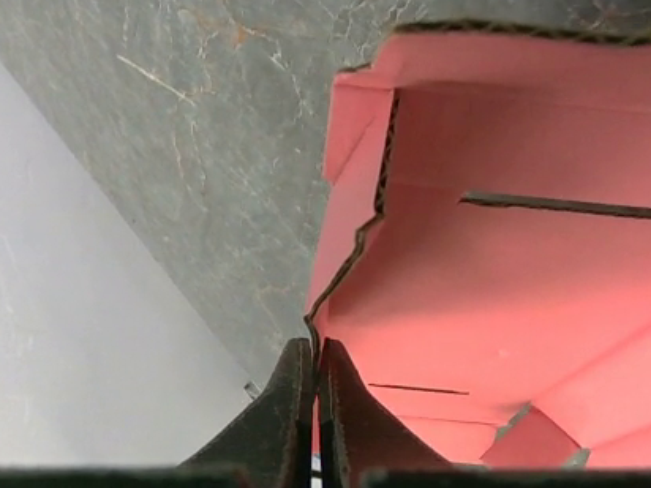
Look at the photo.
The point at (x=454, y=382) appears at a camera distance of 8.2 inches.
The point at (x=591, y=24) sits 4.3 inches from the camera.
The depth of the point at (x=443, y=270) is 5.8 inches.
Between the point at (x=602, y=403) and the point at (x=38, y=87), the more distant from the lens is the point at (x=38, y=87).
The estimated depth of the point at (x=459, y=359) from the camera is 7.6 inches.
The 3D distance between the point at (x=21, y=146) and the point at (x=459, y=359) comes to 24.3 inches.
